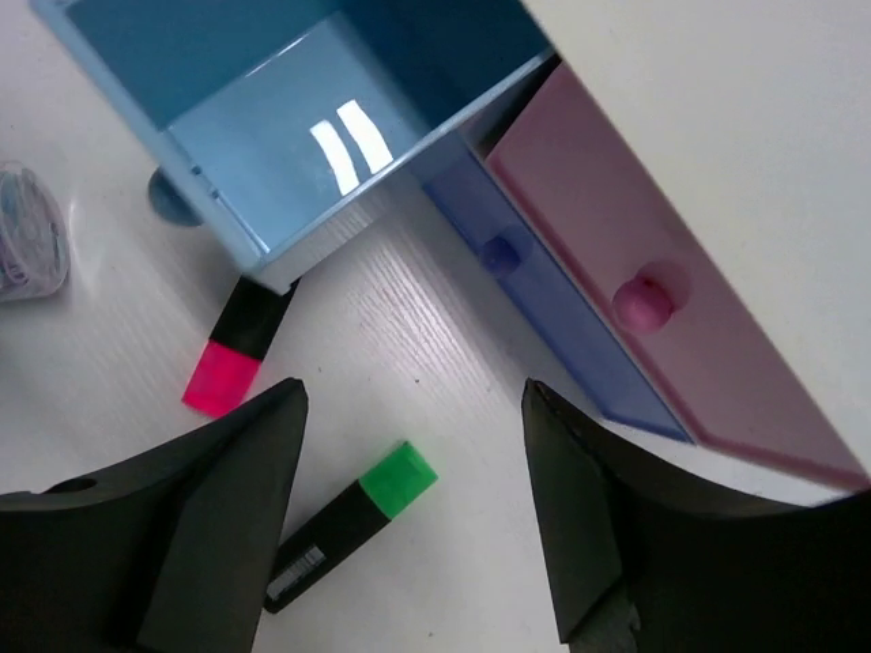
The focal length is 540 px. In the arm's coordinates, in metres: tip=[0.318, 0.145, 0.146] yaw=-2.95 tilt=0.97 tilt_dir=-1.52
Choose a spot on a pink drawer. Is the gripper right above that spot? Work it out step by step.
Pink drawer: at (585, 193)
Where the gripper would land: (372, 382)
Offset right in the image ≈ 0.052 m
Offset up in the image ≈ 0.060 m
Image right, in the arm's axes = (cos(yaw), sin(yaw)) = (cos(-2.95), sin(-2.95)) = (-0.982, -0.190)
Image up, in the arm's axes = (-sin(yaw), cos(yaw)) = (0.190, -0.982)
Move = offset right × image right + offset up × image up = 0.052 × (-0.982, -0.190) + 0.060 × (0.190, -0.982) = (-0.040, -0.069) m
New position = tip + move = (0.318, 0.145) + (-0.040, -0.069) = (0.278, 0.076) m
Length of the move = √((-0.040)² + (-0.069)²) = 0.080 m
Lined up (within 0.02 m)? 0.080 ≥ 0.02, so no
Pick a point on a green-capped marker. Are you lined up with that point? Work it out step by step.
Green-capped marker: at (385, 490)
Where the gripper would land: (372, 382)
Offset right in the image ≈ 0.007 m
Offset up in the image ≈ -0.052 m
Image right, in the arm's axes = (cos(yaw), sin(yaw)) = (cos(-2.95), sin(-2.95)) = (-0.982, -0.190)
Image up, in the arm's axes = (-sin(yaw), cos(yaw)) = (0.190, -0.982)
Move = offset right × image right + offset up × image up = 0.007 × (-0.982, -0.190) + (-0.052) × (0.190, -0.982) = (-0.017, 0.050) m
New position = tip + move = (0.318, 0.145) + (-0.017, 0.050) = (0.301, 0.195) m
Length of the move = √((-0.017)² + 0.050²) = 0.053 m
Lined up (within 0.02 m)? 0.053 ≥ 0.02, so no
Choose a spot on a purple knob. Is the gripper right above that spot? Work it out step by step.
Purple knob: at (643, 305)
Where the gripper would land: (372, 382)
Offset right in the image ≈ 0.074 m
Offset up in the image ≈ 0.027 m
Image right, in the arm's axes = (cos(yaw), sin(yaw)) = (cos(-2.95), sin(-2.95)) = (-0.982, -0.190)
Image up, in the arm's axes = (-sin(yaw), cos(yaw)) = (0.190, -0.982)
Move = offset right × image right + offset up × image up = 0.074 × (-0.982, -0.190) + 0.027 × (0.190, -0.982) = (-0.068, -0.041) m
New position = tip + move = (0.318, 0.145) + (-0.068, -0.041) = (0.250, 0.104) m
Length of the move = √((-0.068)² + (-0.041)²) = 0.079 m
Lined up (within 0.02 m)? 0.079 ≥ 0.02, so no
